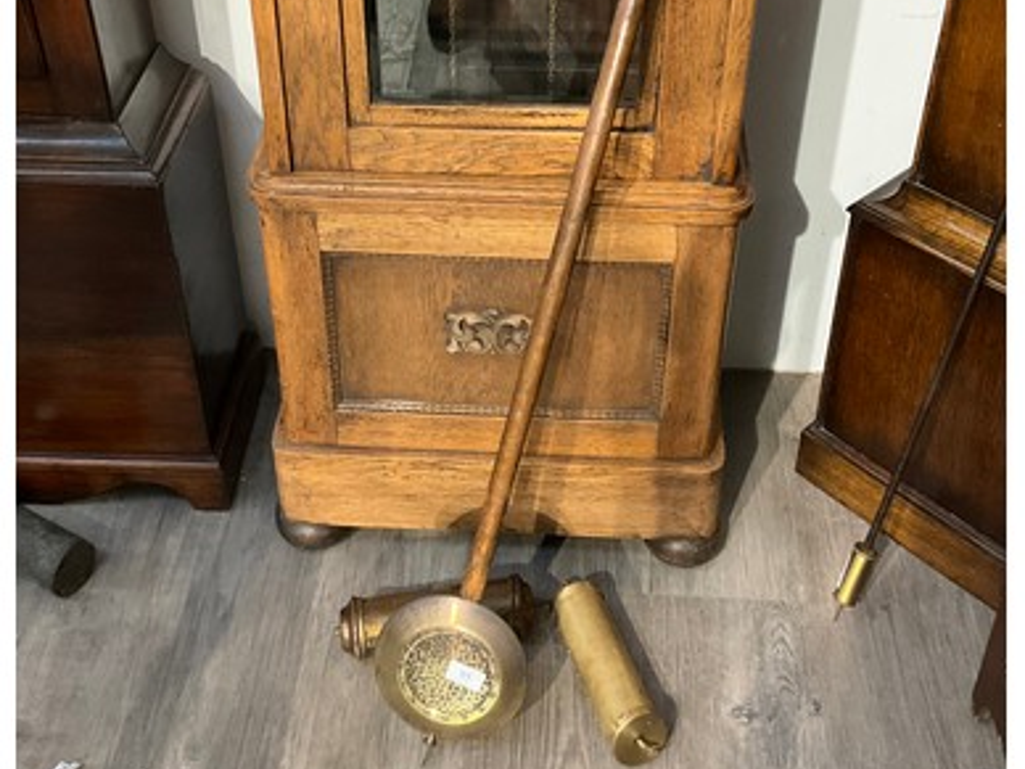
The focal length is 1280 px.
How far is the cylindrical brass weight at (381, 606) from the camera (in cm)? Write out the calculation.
Edge pixels: (337, 628), (547, 603)
Actual span ≈ 21.2 cm
Span in the image = √((547 - 337)² + (628 - 603)²) = 211 px
Distance from the camera = focal length · actual span / span in the image = 1280 · 21.2 / 211 = 128.6 cm
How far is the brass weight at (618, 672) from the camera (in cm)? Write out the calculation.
Edge pixels: (564, 584), (650, 761)
Actual span ≈ 18.8 cm
Span in the image = √((650 - 564)² + (761 - 584)²) = 197 px
Distance from the camera = focal length · actual span / span in the image = 1280 · 18.8 / 197 = 122.2 cm
